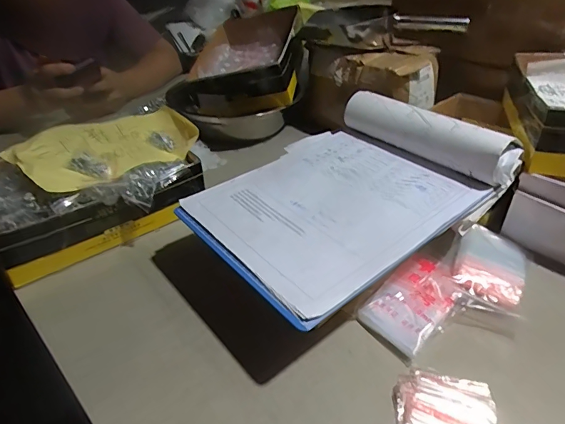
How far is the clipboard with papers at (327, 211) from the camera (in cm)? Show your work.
Opposite edges: (265, 299), (500, 132)
Real span ≈ 31.2 cm
Span in pixels = √((500 - 265)² + (299 - 132)²) = 288 px
Focal length ≈ 410 px
Depth = focal length · real span / span in pixels = 410 · 31.2 / 288 = 44.4 cm
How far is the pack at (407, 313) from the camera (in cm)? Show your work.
Opposite edges: (445, 265), (383, 338)
Real span ≈ 9.8 cm
Span in pixels = √((445 - 383)² + (338 - 265)²) = 96 px
Depth = focal length · real span / span in pixels = 410 · 9.8 / 96 = 41.9 cm
